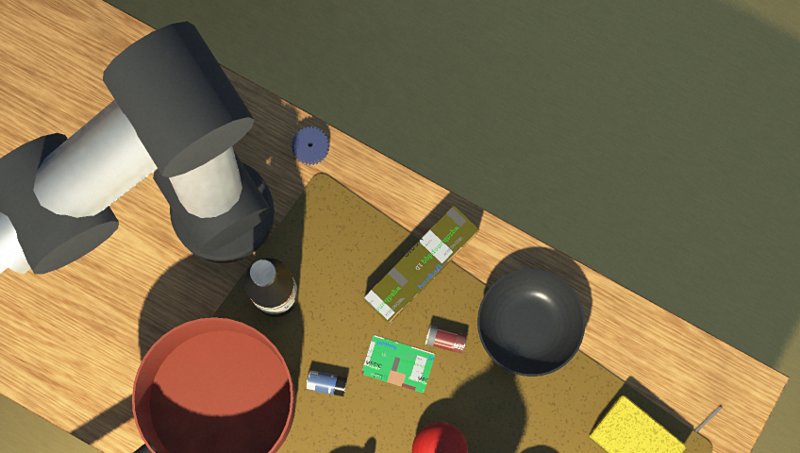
1. Which one is more in the foreground, the surface at (190, 135) or the gear at (307, 141)?
A. the surface at (190, 135) B. the gear at (307, 141)
A
2. How far would I have to move to get from the gear at (307, 141) to the surface at (202, 221) in a straight line?
A. 0.25 meters B. 0.14 meters
A
3. camera to the battery at (326, 383) distance pls
A. 4.55 meters B. 3.09 meters C. 2.10 meters D. 6.70 meters
C
4. How much is the distance from the battery at (326, 383) to the bottle at (272, 287)?
A. 0.20 meters B. 0.38 meters
A
5. Range to the card at (398, 363)?
A. 1.28 meters B. 2.13 meters
B
6. Depth to the bottle at (272, 287), please.
A. 3.96 meters B. 0.97 meters C. 8.01 meters D. 1.95 meters
D
7. Does the surface at (154, 58) lie beyond 1.9 meters of the camera?
A. No B. Yes
A
